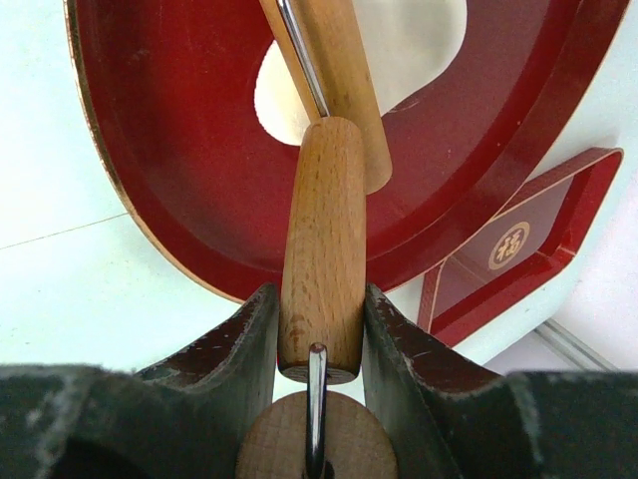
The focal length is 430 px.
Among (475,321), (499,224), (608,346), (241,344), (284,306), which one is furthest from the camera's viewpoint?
(608,346)

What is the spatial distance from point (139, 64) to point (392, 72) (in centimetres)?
10.7

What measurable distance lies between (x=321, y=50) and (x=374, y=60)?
1.69 inches

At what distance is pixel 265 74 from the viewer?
177 mm

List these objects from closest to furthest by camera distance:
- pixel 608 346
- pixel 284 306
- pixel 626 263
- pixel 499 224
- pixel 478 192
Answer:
pixel 284 306 < pixel 478 192 < pixel 499 224 < pixel 626 263 < pixel 608 346

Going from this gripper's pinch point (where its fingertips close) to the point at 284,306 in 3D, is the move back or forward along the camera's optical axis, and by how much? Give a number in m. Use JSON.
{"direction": "back", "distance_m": 0.028}

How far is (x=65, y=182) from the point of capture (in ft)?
0.527

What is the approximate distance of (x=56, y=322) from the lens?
19.2 centimetres

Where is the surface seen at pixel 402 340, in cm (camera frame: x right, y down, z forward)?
(1.7, 2.1, 8.9)

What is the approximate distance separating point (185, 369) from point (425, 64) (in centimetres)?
17.8

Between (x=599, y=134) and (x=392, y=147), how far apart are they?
26.7 cm

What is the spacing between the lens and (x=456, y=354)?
3.17 inches

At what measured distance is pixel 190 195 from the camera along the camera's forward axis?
18.9 centimetres

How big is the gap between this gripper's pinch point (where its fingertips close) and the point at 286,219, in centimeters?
8.9

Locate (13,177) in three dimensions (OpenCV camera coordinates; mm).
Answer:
(-108, -22, 150)

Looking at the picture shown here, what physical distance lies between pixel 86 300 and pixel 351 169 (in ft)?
0.447

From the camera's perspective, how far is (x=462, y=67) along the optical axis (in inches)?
9.58

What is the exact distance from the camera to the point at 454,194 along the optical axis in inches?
12.19

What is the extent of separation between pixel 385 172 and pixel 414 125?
0.240 ft

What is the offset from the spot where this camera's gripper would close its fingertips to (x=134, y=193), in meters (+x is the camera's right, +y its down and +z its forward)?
(-0.066, -0.035, 0.006)

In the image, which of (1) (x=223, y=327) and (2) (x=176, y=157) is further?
(2) (x=176, y=157)

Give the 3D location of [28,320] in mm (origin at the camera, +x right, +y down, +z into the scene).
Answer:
(-126, 35, 184)

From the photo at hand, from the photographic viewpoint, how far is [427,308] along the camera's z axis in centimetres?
36.6

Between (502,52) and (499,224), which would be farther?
(499,224)

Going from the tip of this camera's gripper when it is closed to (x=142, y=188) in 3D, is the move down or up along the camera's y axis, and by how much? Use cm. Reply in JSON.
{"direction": "up", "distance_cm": 3.8}

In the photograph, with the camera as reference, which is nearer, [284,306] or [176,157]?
[284,306]

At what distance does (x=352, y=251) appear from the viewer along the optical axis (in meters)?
0.131
